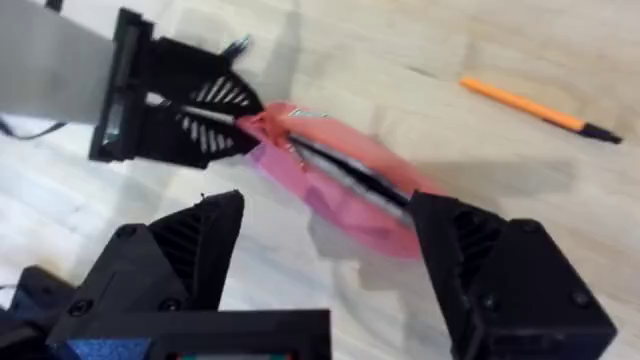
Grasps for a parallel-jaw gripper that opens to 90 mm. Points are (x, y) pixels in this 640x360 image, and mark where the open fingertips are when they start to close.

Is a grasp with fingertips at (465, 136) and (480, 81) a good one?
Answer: No

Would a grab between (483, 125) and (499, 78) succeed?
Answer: No

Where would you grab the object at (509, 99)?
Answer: [[530, 127], [546, 97]]

